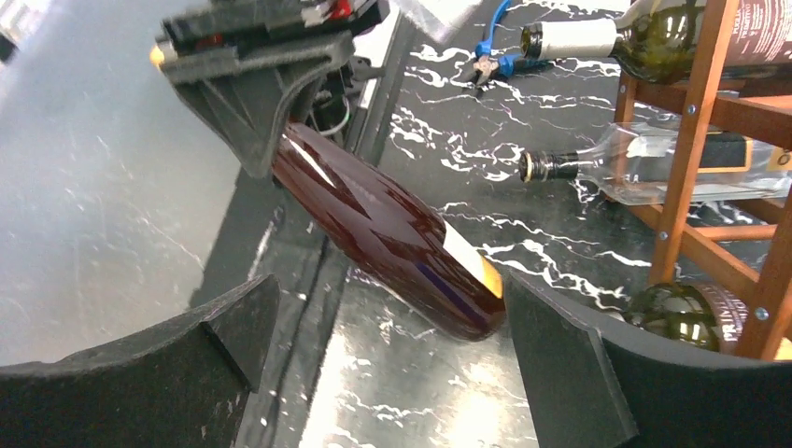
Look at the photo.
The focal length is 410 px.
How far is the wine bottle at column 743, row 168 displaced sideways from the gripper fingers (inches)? right 12.1 inches
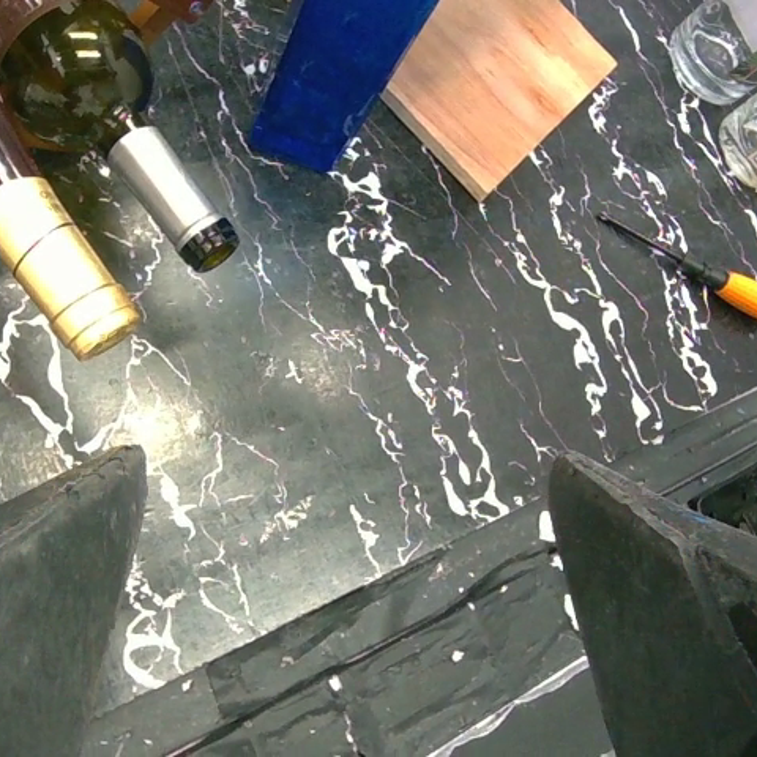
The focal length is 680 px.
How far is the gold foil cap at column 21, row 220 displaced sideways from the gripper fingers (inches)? left 4.4 inches
